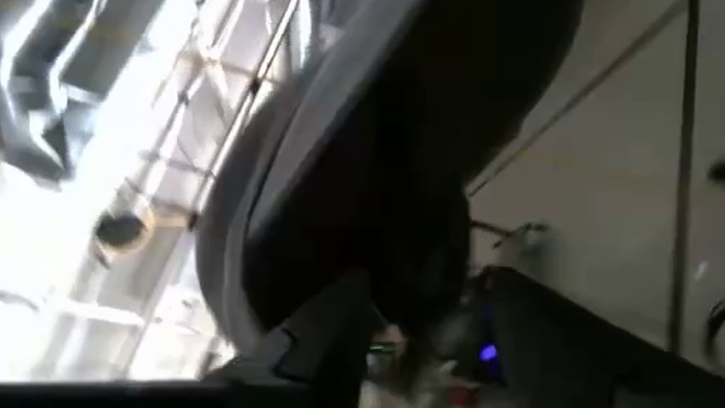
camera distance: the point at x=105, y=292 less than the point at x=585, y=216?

no

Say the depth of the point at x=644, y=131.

2.4 m

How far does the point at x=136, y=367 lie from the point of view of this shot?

3.3 m

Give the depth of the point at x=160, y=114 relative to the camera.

3.4 m

